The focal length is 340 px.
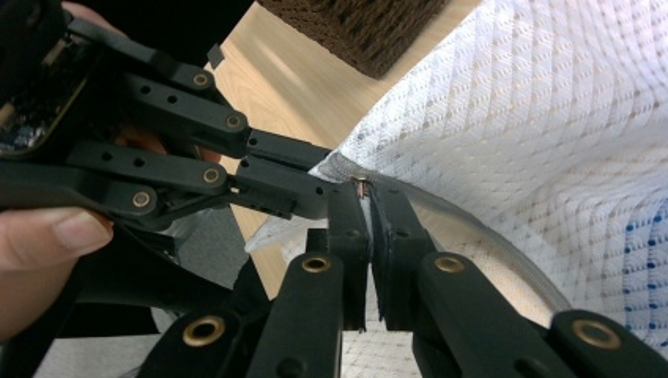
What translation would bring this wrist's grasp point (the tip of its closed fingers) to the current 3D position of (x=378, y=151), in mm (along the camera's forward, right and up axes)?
(0, 6, 19)

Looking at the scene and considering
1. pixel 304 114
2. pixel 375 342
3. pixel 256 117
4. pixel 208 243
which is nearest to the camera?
pixel 375 342

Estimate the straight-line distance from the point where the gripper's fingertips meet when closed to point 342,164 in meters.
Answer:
0.017

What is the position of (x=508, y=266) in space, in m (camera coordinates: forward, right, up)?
(0.154, 0.079, -0.035)

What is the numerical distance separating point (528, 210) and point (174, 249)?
4.866ft

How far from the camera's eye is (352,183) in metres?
0.115

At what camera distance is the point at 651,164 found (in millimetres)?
132

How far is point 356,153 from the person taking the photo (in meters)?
0.116

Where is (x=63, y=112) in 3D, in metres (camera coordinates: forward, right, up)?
(0.111, -0.088, 0.025)

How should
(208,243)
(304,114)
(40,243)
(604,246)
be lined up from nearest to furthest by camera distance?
(40,243) → (604,246) → (304,114) → (208,243)

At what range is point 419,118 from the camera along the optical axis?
0.381 feet

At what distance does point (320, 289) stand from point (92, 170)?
95 mm

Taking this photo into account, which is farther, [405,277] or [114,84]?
[114,84]

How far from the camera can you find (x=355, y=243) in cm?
7.6

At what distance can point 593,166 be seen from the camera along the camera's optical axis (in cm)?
14.0

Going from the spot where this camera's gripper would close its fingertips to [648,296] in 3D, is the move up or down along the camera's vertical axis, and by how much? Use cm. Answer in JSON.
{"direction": "down", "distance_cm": 3.3}

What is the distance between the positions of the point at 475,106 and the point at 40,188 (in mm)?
141

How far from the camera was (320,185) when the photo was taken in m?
0.121

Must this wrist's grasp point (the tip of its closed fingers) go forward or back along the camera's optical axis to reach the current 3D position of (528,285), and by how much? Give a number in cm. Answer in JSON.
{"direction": "forward", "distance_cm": 3.5}

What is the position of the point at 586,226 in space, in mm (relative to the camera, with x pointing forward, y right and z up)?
(141, 105, -16)

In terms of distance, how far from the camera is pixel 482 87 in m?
0.116

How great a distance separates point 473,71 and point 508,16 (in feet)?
0.069

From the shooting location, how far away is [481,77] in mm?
115

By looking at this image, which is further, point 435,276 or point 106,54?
point 106,54

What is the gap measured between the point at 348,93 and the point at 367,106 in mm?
24

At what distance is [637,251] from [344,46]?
0.185 m

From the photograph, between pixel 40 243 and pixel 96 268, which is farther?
pixel 96 268
